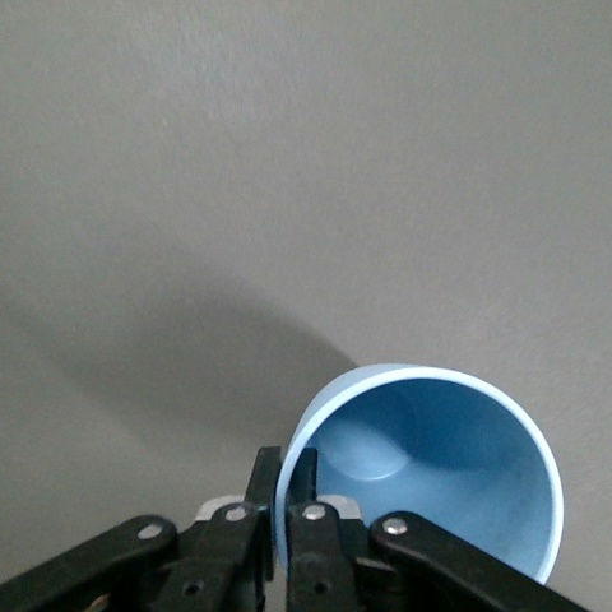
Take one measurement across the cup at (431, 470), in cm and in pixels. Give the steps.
Physical span ≈ 8.0 cm
Edge pixels: (284, 461), (558, 478)
Apparent span = sqrt((558 - 284)^2 + (478 - 461)^2) = 275 px
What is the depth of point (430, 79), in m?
0.253
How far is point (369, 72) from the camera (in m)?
0.248
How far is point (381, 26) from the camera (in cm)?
24.7
